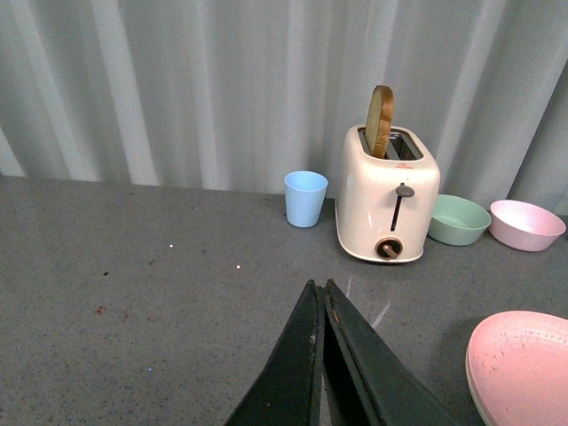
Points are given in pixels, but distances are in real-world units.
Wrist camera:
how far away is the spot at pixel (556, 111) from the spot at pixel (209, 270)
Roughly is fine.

26 inches

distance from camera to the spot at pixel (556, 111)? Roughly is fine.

25 inches

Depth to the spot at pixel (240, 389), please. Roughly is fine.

15 inches

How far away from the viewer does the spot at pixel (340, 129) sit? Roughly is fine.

27 inches

